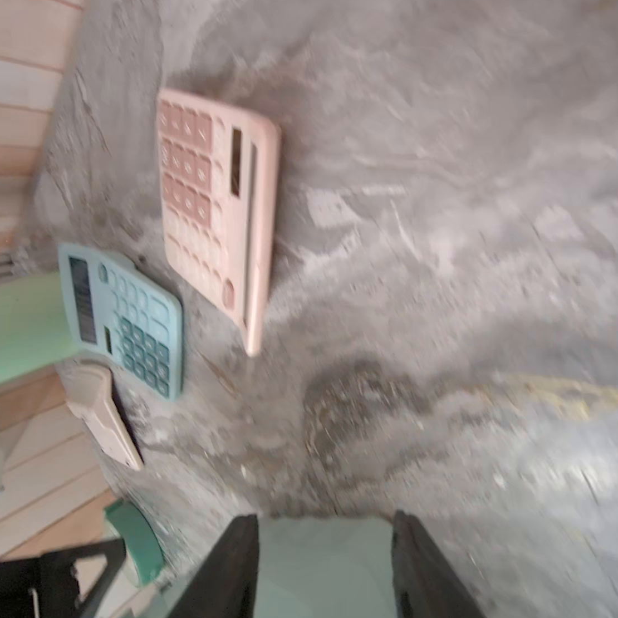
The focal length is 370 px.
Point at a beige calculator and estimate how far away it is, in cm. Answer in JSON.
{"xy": [104, 421], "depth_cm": 49.6}
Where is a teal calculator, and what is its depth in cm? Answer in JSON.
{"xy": [127, 322], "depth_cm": 36.8}
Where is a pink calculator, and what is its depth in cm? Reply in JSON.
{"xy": [212, 217], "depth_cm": 23.8}
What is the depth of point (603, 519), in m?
0.17
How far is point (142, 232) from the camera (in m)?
0.34
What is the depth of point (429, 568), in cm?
7.2
